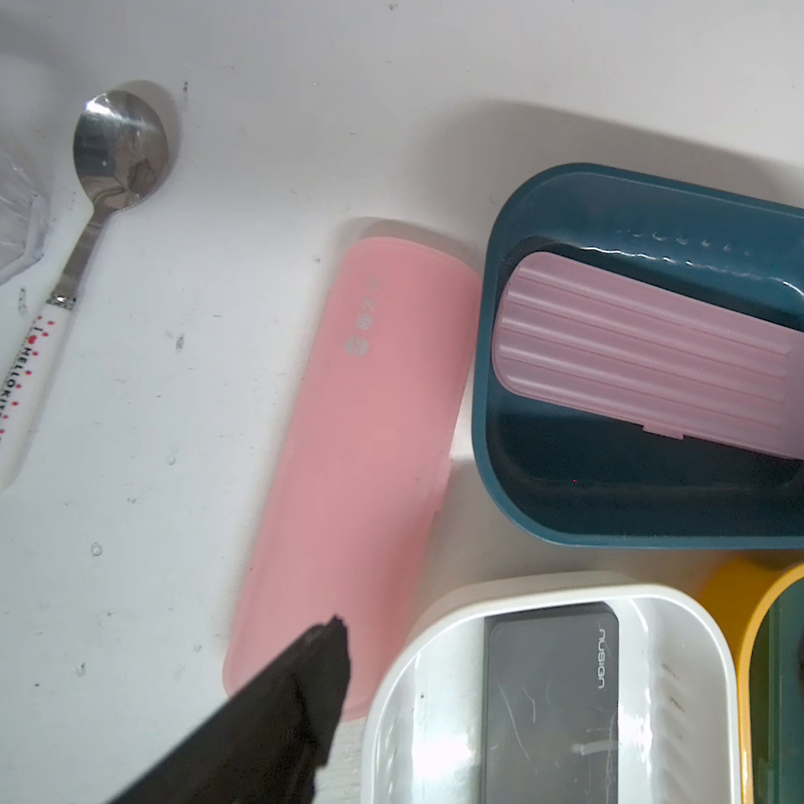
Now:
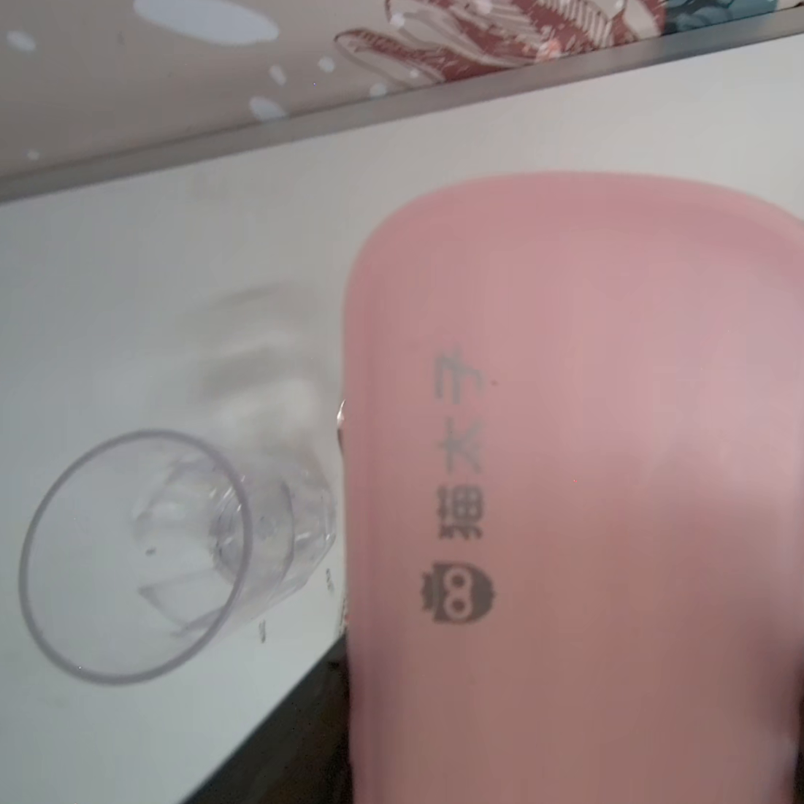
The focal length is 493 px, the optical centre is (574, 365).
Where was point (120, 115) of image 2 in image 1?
out of view
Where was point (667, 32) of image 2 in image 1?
out of view
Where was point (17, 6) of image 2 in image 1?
out of view
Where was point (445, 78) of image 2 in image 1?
out of view
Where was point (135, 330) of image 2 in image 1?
out of view
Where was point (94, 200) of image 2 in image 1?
out of view
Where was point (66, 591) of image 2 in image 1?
out of view
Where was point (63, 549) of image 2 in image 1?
out of view
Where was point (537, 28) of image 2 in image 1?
out of view
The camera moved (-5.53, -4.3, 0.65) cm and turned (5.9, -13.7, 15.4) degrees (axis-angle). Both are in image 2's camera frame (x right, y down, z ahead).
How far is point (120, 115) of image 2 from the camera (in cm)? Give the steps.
Same point in image 1: out of view, so can't triangulate
Depth ~ 31.7 cm
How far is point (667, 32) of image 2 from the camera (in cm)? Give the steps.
Same point in image 1: out of view, so can't triangulate
Depth ~ 36.3 cm
